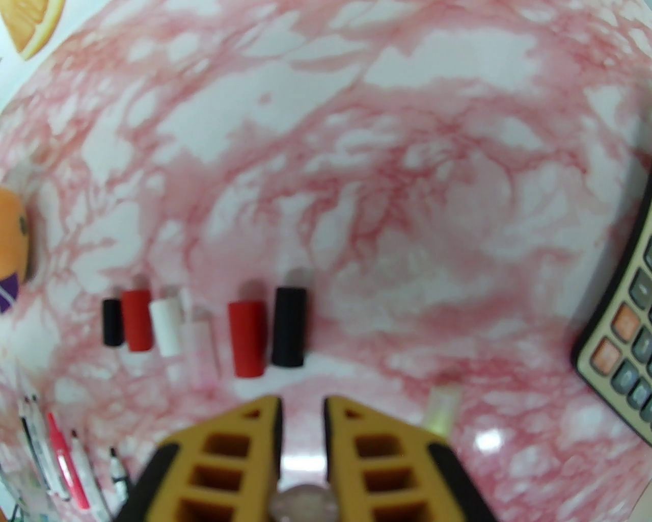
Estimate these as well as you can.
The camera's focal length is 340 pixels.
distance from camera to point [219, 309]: 17.7 centimetres
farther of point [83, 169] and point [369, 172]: Point [83, 169]
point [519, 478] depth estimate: 11.7 centimetres
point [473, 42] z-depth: 14.8 centimetres
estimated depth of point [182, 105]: 20.1 centimetres
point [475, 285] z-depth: 14.0 centimetres
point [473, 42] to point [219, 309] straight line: 20.8 centimetres
